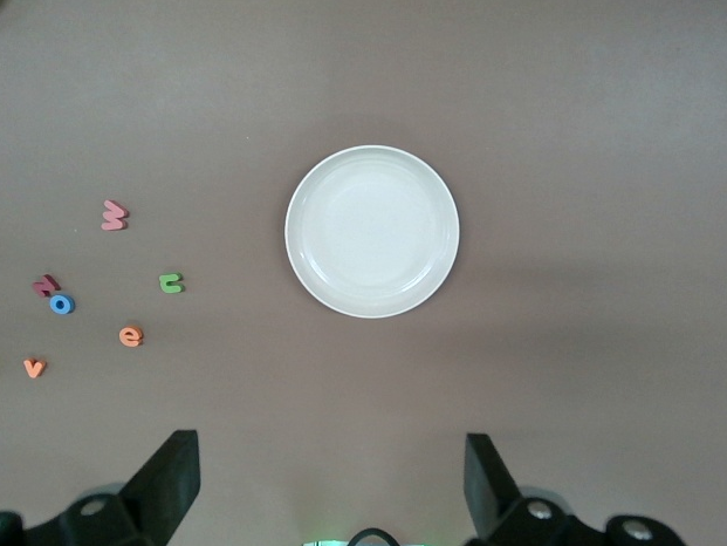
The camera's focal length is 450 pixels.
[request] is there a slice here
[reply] no
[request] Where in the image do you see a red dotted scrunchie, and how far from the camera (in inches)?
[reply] I can't find the red dotted scrunchie in this picture.
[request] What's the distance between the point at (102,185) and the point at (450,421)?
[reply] Roughly 20.7 inches in a straight line.
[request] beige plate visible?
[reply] yes
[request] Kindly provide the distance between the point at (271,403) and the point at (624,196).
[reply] Approximately 20.0 inches.
